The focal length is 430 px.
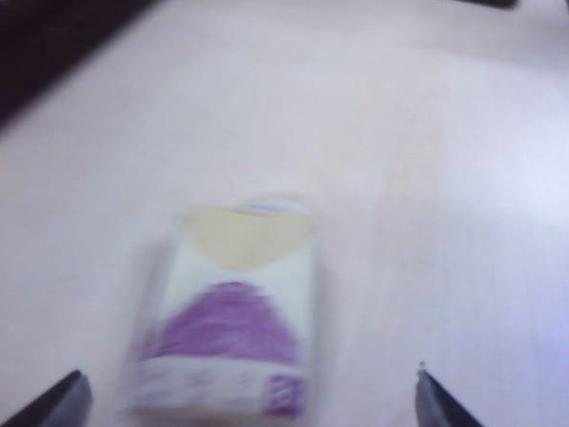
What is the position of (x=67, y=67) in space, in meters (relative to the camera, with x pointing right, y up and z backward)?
(-0.127, 0.086, -0.256)

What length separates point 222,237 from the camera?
158 mm

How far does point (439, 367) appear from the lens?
0.159 meters

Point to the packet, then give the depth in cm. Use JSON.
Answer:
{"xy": [231, 311], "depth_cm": 13.6}

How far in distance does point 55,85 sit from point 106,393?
184 mm

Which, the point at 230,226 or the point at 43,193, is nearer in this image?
the point at 230,226

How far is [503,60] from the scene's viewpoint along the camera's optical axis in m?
0.310

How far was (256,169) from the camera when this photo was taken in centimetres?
22.2

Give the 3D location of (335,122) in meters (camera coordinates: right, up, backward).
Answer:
(0.029, 0.053, -0.251)

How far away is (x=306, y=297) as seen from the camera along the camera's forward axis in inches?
5.69

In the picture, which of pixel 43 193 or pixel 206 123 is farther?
pixel 206 123

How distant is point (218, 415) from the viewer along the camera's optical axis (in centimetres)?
11.9

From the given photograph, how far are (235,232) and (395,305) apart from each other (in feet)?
0.234

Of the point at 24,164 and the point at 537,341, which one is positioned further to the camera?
the point at 24,164

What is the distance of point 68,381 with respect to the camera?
8.8 cm

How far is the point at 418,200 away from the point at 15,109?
0.213 m

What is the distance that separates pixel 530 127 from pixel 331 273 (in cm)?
16.8

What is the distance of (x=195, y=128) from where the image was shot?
241 millimetres
